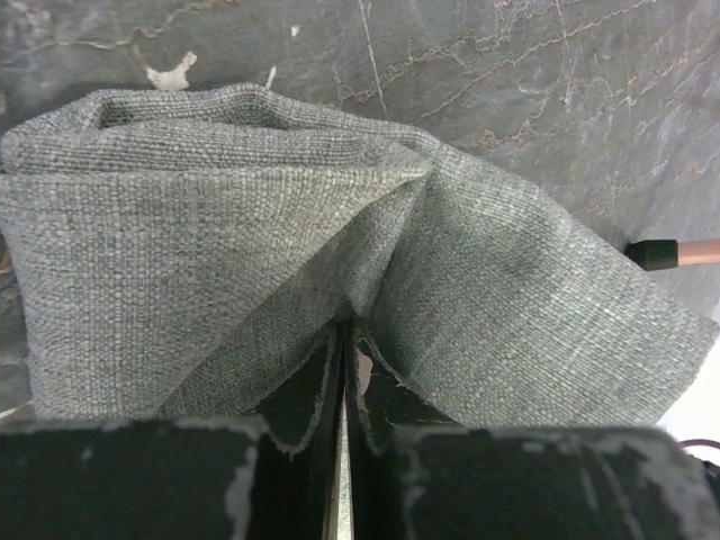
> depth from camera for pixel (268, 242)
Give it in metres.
0.092m.
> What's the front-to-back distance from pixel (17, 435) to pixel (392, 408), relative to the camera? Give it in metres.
0.050m.
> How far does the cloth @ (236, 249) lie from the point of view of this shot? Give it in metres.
0.089m.
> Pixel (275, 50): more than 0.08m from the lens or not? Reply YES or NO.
YES.
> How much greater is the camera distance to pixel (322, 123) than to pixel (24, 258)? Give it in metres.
0.027m.
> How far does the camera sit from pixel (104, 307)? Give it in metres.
0.085m.
